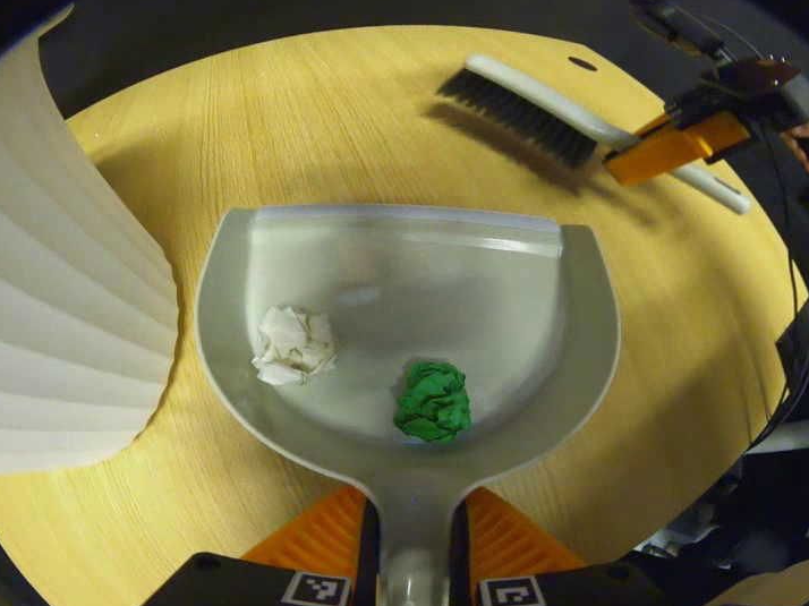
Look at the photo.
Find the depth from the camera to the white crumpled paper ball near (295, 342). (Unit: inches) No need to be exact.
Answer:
About 6 in from the camera.
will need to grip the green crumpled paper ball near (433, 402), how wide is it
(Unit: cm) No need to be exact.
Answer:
About 3 cm, judging by the image.
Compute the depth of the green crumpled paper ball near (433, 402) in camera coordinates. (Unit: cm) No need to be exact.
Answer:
15 cm, roughly.
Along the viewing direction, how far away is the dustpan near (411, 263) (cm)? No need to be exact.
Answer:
17 cm.
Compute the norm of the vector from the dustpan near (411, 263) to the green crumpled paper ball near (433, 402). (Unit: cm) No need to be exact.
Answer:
They're about 7 cm apart.
